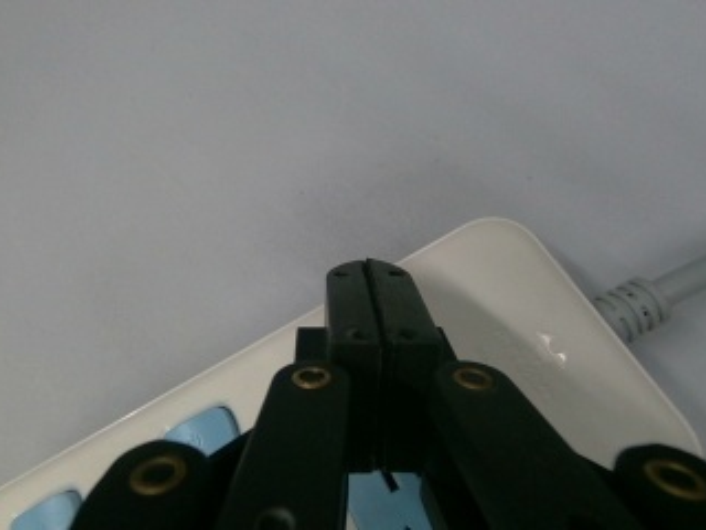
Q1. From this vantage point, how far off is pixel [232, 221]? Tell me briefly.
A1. Looks like 165 mm.

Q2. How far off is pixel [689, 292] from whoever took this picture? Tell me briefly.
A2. That's 119 mm.

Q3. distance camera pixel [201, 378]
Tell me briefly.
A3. Close to 117 mm.

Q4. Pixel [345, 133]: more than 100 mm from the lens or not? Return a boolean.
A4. true

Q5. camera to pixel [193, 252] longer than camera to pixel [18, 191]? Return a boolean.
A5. false

